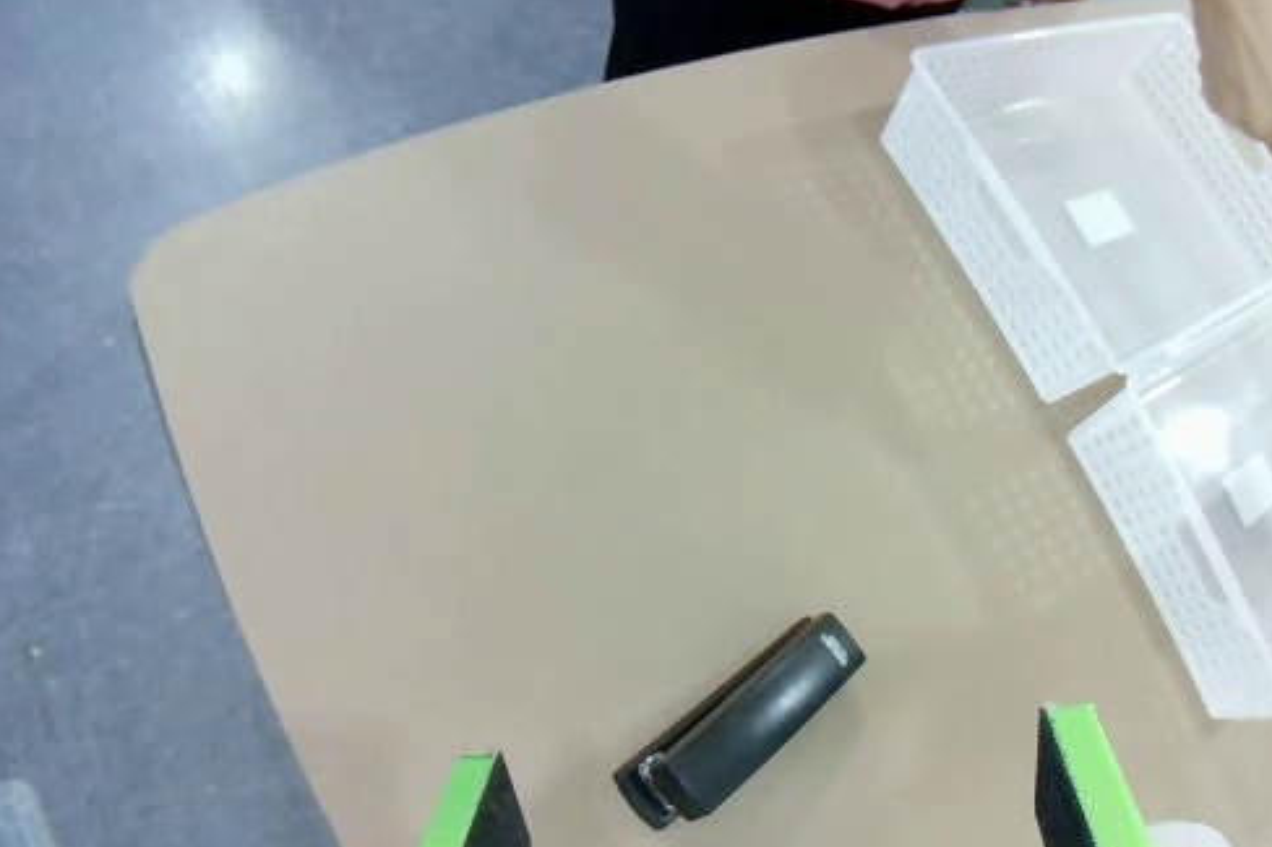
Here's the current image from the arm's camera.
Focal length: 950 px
How long is the stapler at [741, 720]? [cm] Reply in plain English.
In real life, the stapler at [741, 720] is about 12.2 centimeters long.
Test: the stapler at [741, 720] width greater than 7.9 centimeters? (yes/no)
no
The stapler at [741, 720] — depth? [cm] Reply in plain English.
The stapler at [741, 720] sits 37.8 centimeters from the camera.
